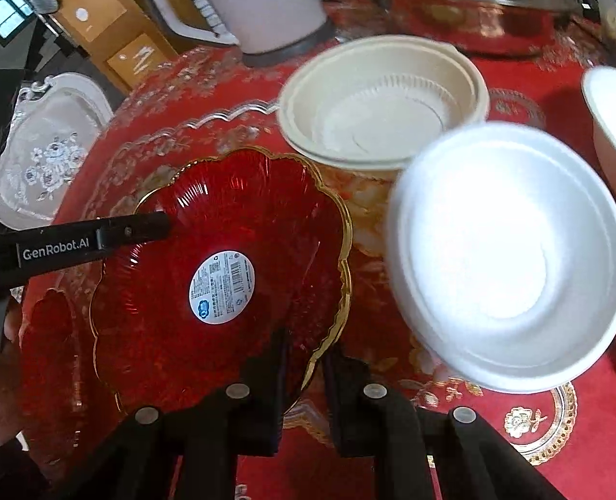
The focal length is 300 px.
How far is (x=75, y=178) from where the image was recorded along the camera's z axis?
1.505 feet

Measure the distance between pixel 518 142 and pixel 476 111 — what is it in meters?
0.031

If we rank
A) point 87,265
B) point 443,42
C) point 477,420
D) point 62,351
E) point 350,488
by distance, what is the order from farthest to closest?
point 87,265
point 62,351
point 443,42
point 350,488
point 477,420

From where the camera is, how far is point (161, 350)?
0.492 ft

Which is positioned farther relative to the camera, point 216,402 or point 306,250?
point 306,250

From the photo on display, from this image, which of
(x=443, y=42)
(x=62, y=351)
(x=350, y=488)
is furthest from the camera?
(x=62, y=351)

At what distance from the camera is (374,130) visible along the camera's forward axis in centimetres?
21.8

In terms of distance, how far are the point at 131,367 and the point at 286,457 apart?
0.339 ft

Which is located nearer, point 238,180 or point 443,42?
point 238,180

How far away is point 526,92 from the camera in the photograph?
18.4cm

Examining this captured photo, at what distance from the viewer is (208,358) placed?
0.145 meters

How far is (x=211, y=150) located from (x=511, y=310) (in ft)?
0.961

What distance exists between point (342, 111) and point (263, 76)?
0.154 meters

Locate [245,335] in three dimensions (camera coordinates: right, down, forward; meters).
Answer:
(-0.032, 0.044, 0.144)

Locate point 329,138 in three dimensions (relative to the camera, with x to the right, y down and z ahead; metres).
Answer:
(0.017, -0.088, 0.225)

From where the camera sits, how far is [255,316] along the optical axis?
0.479 ft

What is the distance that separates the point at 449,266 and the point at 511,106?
0.555 feet

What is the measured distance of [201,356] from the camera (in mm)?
146

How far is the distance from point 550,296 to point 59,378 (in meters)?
0.458

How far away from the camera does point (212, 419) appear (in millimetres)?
64

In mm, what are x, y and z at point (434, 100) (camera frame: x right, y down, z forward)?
(103, -122, 204)

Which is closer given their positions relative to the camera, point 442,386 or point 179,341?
point 442,386

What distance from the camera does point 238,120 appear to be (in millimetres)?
291
